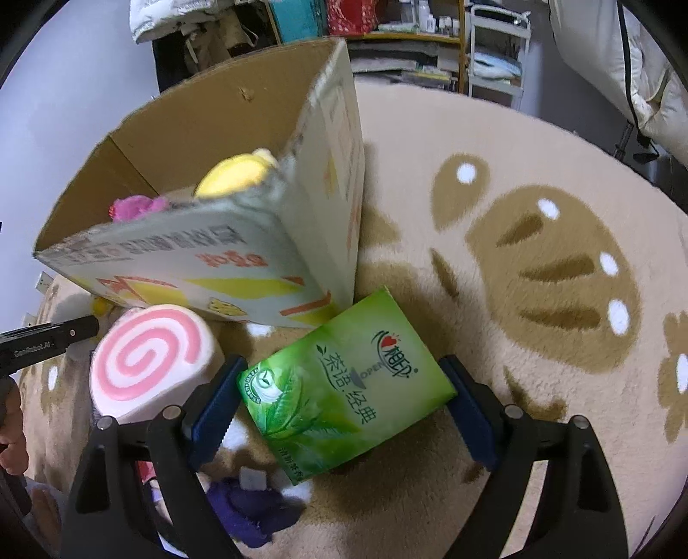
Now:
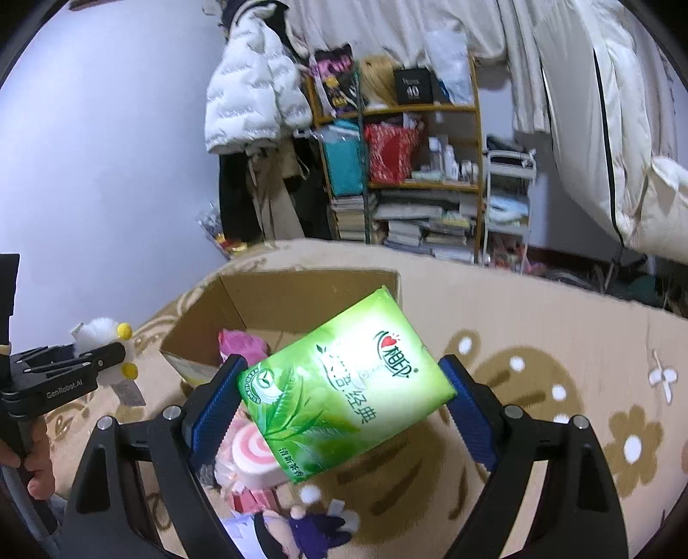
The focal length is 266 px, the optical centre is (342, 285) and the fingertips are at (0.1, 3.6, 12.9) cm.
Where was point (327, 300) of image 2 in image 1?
[240, 113]
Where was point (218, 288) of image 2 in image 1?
[107, 150]
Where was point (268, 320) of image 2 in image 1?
[179, 173]
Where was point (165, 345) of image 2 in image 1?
[40, 243]
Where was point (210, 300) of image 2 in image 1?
[98, 167]
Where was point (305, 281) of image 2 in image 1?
[205, 91]
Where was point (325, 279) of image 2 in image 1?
[229, 79]
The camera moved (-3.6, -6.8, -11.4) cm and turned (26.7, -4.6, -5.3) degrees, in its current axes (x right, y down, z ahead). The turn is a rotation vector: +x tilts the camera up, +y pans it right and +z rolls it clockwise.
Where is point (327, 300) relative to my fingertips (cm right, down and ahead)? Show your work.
In image 1: (240, 113)
Lens distortion: too large to triangulate
Depth by eye ≈ 32.3 cm
Right of the camera = (x - centre x) · depth / focal length = (327 - 342) · 32.3 / 266 = -1.8 cm
Down from the camera = (y - centre y) · depth / focal length = (300 - 285) · 32.3 / 266 = 1.8 cm
Offset = (right, down, depth) - fingertips = (-1.8, 1.8, 32.3) - (0.1, 3.6, 12.9) = (-1.9, -1.8, 19.4) cm
If I closed now, would that point be between the fingertips? no
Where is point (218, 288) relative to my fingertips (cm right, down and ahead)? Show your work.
In image 1: (107, 150)
Lens distortion: too large to triangulate
Depth by eye ≈ 33.5 cm
Right of the camera ≈ -17.0 cm
Down from the camera ≈ 0.5 cm
Offset = (right, down, depth) - fingertips = (-17.0, 0.5, 33.5) - (0.1, 3.6, 12.9) = (-17.1, -3.1, 20.6) cm
If I closed now, would that point be between the fingertips? no
